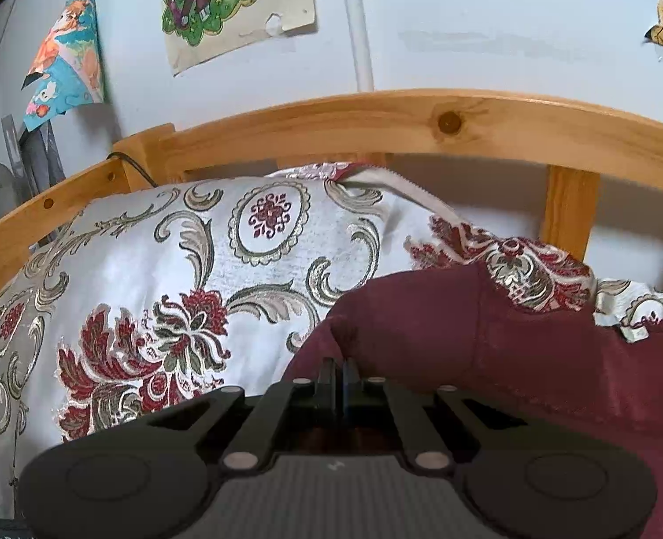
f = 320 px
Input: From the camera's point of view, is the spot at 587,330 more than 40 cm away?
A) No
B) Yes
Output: A) No
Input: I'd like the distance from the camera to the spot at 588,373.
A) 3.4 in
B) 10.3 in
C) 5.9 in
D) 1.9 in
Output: C) 5.9 in
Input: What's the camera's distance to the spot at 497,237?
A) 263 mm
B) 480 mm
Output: A) 263 mm
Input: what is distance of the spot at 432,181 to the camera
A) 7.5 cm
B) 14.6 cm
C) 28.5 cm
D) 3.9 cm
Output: C) 28.5 cm
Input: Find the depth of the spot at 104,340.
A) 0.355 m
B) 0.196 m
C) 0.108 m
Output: B) 0.196 m
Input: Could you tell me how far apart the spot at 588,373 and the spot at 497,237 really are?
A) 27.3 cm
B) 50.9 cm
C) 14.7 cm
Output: C) 14.7 cm
